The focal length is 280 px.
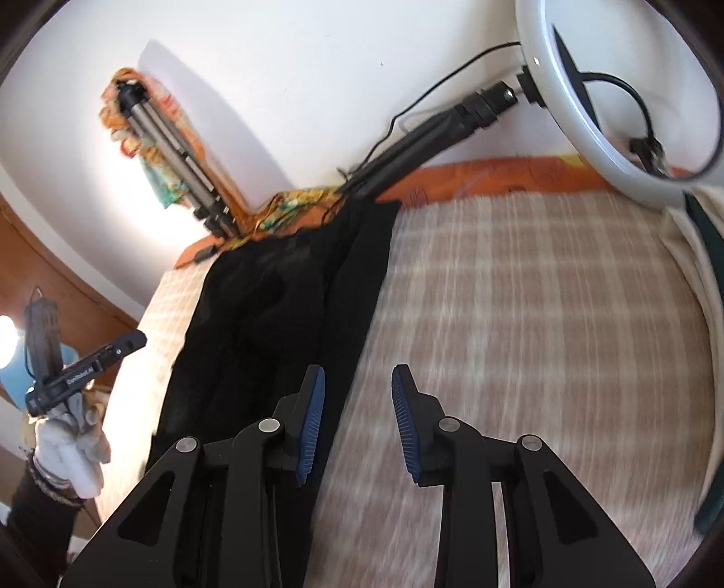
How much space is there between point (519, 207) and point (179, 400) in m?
0.351

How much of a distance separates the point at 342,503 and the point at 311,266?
0.183 meters

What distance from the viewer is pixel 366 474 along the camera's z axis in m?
0.131

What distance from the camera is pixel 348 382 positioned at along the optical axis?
166 mm

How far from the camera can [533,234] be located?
163 millimetres

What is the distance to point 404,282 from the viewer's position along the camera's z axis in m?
0.193

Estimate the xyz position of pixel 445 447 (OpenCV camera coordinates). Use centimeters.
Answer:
(2.4, 4.0, 6.5)

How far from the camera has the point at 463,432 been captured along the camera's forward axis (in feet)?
0.223

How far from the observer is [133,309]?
1293 mm

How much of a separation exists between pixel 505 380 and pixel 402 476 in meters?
0.073

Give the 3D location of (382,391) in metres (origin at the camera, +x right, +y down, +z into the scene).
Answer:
(0.015, 0.053, 0.156)

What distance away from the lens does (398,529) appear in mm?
105

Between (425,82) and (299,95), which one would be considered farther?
(299,95)

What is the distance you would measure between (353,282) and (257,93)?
241 millimetres

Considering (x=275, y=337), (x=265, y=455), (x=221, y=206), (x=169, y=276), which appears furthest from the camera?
(x=169, y=276)

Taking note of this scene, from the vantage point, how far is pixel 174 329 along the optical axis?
33.5 centimetres

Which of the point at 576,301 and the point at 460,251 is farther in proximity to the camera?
the point at 460,251
